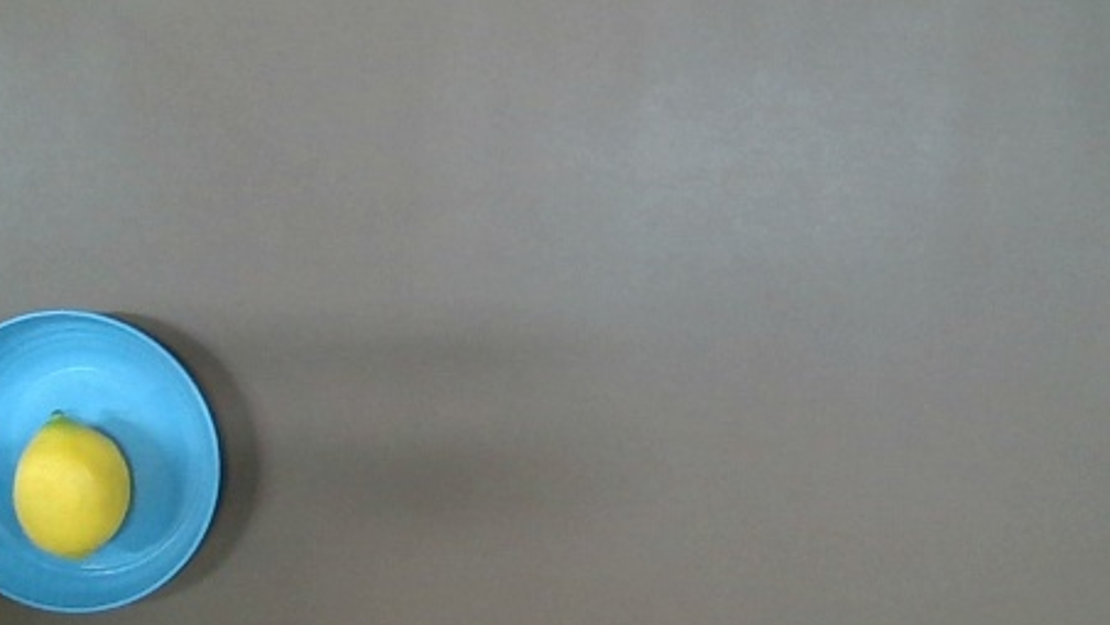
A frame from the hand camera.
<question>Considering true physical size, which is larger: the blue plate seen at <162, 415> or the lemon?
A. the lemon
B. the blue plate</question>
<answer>B.</answer>
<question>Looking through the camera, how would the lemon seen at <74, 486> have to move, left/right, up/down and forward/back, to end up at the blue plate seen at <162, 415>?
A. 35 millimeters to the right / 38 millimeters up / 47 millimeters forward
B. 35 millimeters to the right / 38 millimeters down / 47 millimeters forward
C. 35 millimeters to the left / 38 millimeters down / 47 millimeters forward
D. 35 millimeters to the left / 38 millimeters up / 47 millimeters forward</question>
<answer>A.</answer>
